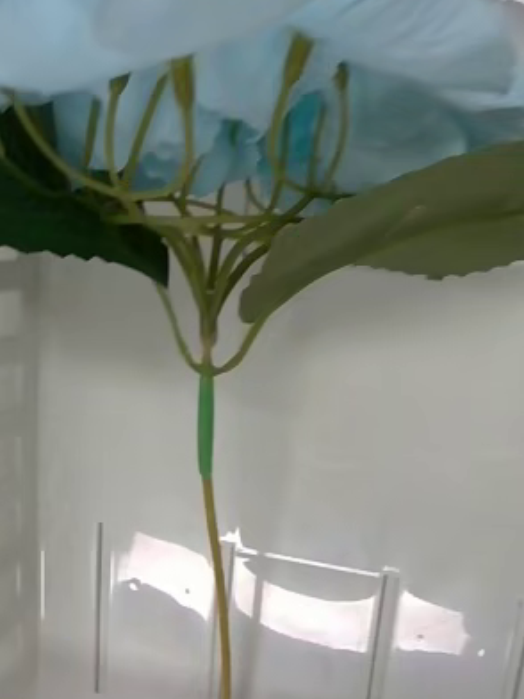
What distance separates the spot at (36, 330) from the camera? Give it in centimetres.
25.8
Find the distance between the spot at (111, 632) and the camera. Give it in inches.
10.9
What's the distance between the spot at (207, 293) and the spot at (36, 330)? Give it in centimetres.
7.0
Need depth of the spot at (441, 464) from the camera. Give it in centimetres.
23.0
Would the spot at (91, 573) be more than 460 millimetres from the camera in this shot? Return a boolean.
false
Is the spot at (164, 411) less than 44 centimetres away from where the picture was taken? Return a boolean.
true
